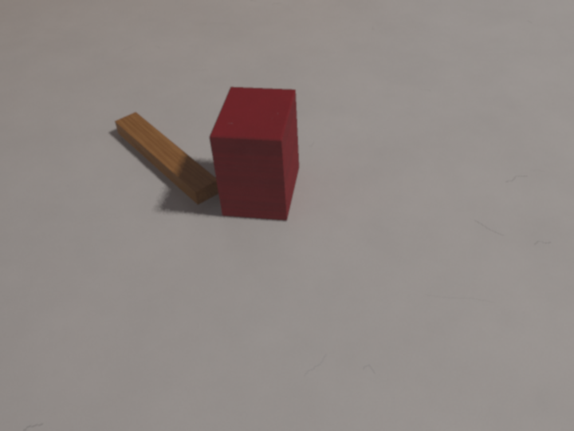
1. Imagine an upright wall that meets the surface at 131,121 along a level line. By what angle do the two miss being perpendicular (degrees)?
0 degrees
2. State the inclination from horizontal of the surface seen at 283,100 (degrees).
0 degrees
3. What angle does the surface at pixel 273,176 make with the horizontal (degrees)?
90 degrees
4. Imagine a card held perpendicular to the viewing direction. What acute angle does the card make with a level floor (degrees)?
47 degrees
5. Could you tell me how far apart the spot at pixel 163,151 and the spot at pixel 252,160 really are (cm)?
9.9 cm
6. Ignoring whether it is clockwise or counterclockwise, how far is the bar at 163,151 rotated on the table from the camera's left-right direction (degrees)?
51 degrees
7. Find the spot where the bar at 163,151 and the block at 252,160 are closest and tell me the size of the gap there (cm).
0.7 cm
